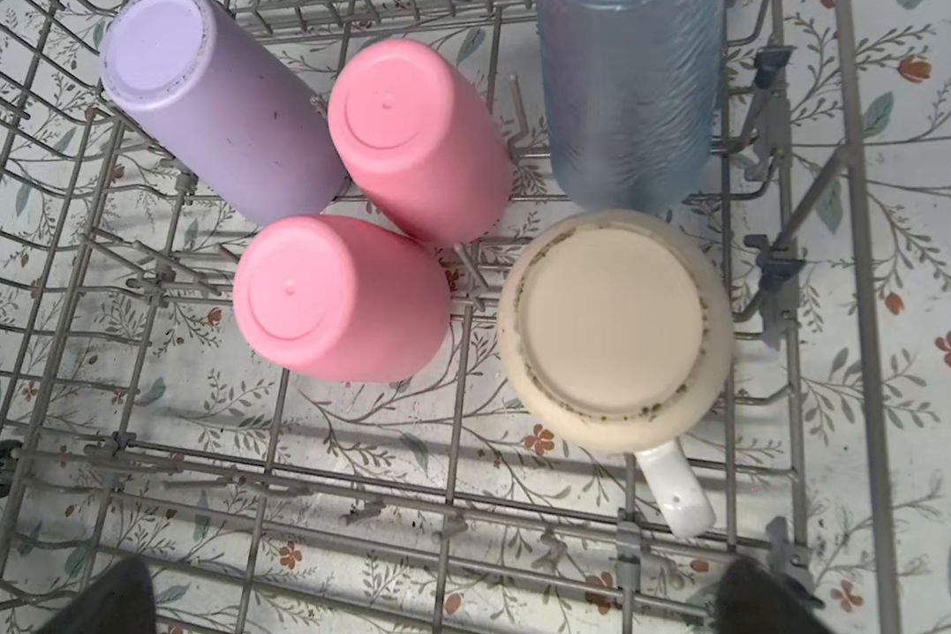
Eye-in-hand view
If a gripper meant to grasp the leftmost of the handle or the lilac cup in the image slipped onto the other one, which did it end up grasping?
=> the handle
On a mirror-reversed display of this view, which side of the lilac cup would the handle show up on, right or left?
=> left
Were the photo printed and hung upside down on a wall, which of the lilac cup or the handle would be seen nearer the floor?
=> the lilac cup
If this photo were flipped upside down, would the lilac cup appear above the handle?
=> no
